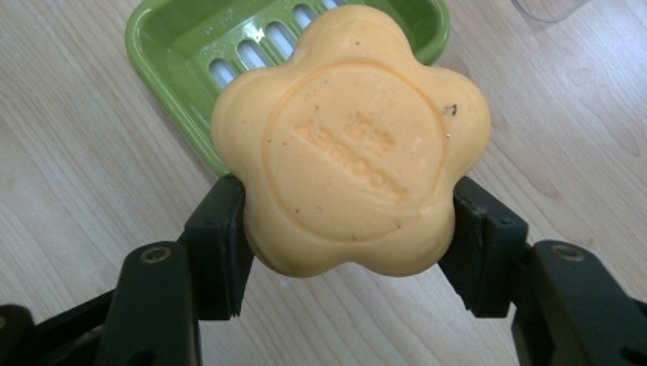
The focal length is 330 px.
Give a pixel on the yellow-orange soap, and its distance along the optical axis in millimeters. If something is missing from the image, reply "absent". 351,141, 69 mm
Determine the distance from the spot at pixel 447,46 to the spot at pixel 484,163. Give it in millimeters. Answer in a sentence. A straight line from the spot at pixel 447,46 to the spot at pixel 484,163 would be 70 mm long.
